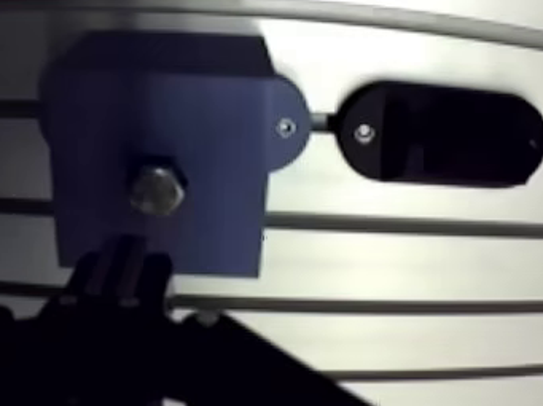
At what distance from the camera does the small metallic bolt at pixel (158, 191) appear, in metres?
0.197 metres or so.
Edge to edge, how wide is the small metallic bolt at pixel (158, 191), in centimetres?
Somewhere near 1.7 centimetres.
